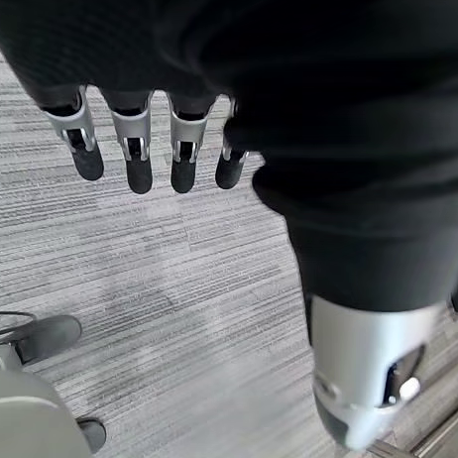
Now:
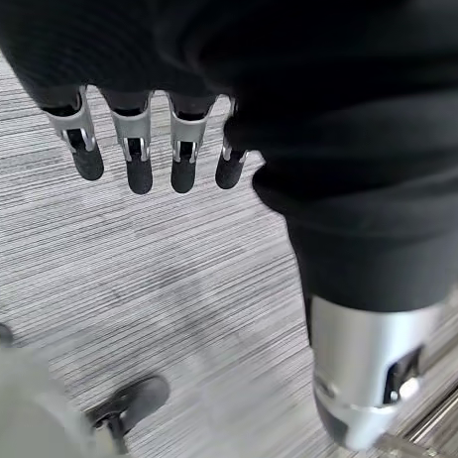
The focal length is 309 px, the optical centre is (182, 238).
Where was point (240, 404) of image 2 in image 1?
[268, 411]
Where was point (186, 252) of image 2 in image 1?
[236, 268]
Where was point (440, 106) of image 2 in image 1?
on the gripper
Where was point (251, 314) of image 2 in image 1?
[285, 331]
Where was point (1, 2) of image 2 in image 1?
on the gripper
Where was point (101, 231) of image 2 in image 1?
[165, 242]
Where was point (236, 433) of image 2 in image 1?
[263, 437]
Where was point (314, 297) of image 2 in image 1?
on the gripper
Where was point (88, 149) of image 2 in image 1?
on the gripper
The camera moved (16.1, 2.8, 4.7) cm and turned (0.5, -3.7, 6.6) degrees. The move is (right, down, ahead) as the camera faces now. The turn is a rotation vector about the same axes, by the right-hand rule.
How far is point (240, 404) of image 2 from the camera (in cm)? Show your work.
Same point in image 1: (268, 411)
Lens distortion: small
Corrected for the turn = (268, 411) rotated by (-0.5, 3.7, -6.6) degrees = (311, 406)
Shift in x = 311 - 240 = 71 px
Pixels from centre = 311 - 182 = 129 px
Depth = (focal length × move right - pixels from centre × move ahead) / shift = (309 × 16.1 - 129 × 4.7) / 71 = (4974.9 - 606.3) / 71 = 4368.6 / 71 = 61.5 cm
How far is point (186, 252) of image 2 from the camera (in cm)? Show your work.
Same point in image 1: (236, 268)
Lens distortion: small
Corrected for the turn = (236, 268) rotated by (-0.5, 3.7, -6.6) degrees = (260, 263)
Shift in x = 260 - 186 = 74 px
Pixels from centre = 260 - 182 = 78 px
Depth = (focal length × move right - pixels from centre × move ahead) / shift = (309 × 16.1 - 78 × 4.7) / 74 = (4974.9 - 366.6) / 74 = 4608.3 / 74 = 62.3 cm
